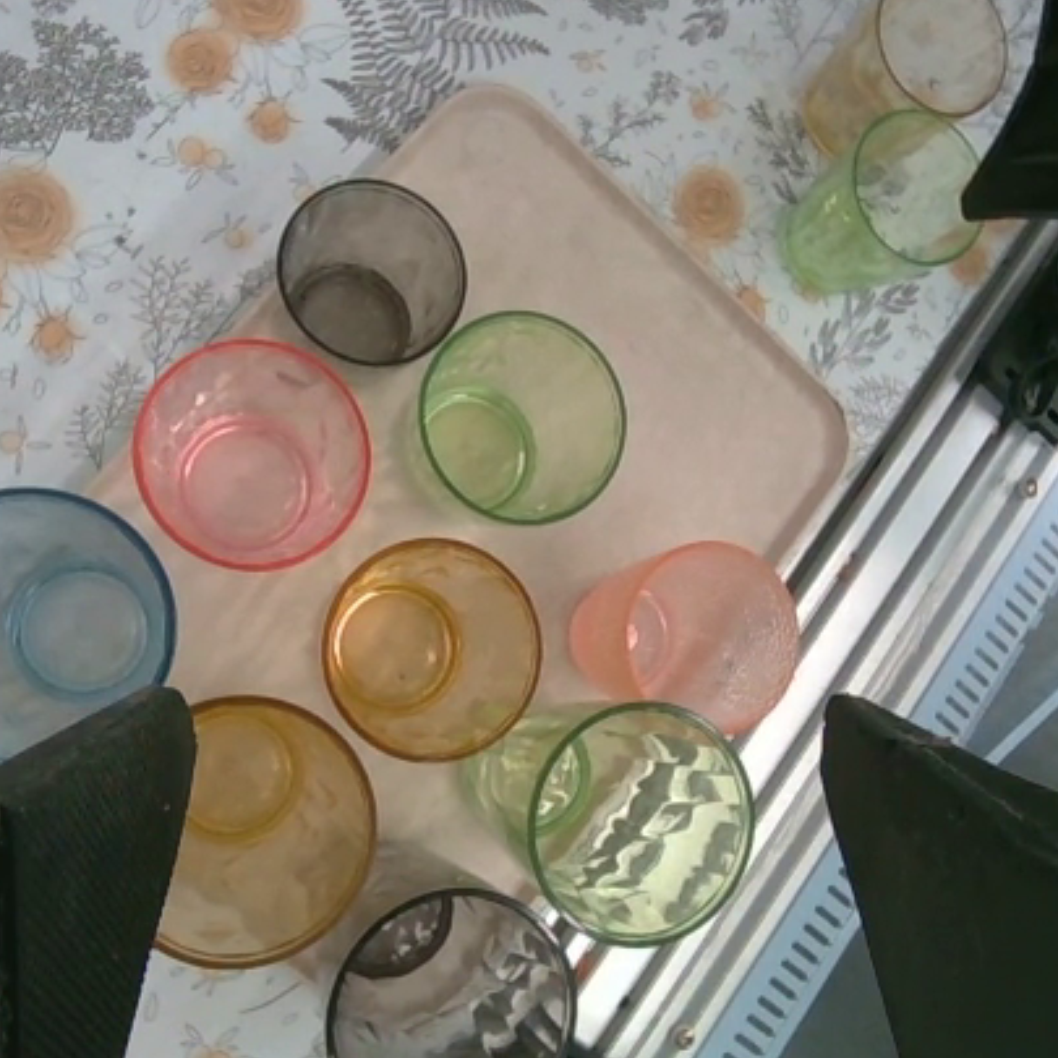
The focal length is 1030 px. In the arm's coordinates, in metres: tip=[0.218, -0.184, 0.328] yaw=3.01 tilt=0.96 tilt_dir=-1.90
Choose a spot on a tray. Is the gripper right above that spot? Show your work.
Tray: at (732, 432)
Spot straight below the gripper: (342, 676)
Error right in the picture ≈ 0.204 m
Error up in the picture ≈ 0.119 m
Picture right, in the arm's axes = (cos(yaw), sin(yaw)) = (cos(3.01), sin(3.01)) = (-0.991, 0.131)
Picture up, in the arm's axes = (-sin(yaw), cos(yaw)) = (-0.131, -0.991)
Move = error right × picture right + error up × picture up = 0.204 × (-0.991, 0.131) + 0.119 × (-0.131, -0.991) = (-0.218, -0.091) m
Target = tip + move = (0.218, -0.184) + (-0.218, -0.091) = (0.000, -0.275) m
Length of the move = √((-0.218)² + (-0.091)²) = 0.236 m
Lined up (within 0.02 m)? 0.236 ≥ 0.02, so no
